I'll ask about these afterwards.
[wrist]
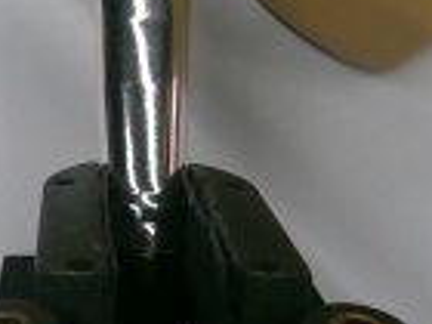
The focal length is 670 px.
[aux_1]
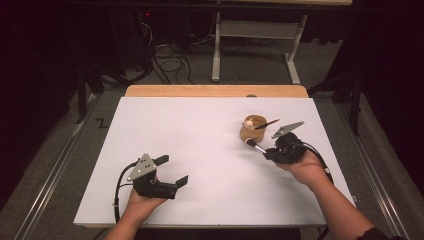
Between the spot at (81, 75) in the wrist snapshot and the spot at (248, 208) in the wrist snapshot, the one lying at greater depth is the spot at (81, 75) in the wrist snapshot.
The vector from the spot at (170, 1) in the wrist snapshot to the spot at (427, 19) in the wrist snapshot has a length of 7.4 centimeters.
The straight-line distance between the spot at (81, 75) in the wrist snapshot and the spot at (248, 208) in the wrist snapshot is 8.4 centimeters.
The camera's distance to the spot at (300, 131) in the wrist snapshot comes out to 16.3 centimeters.
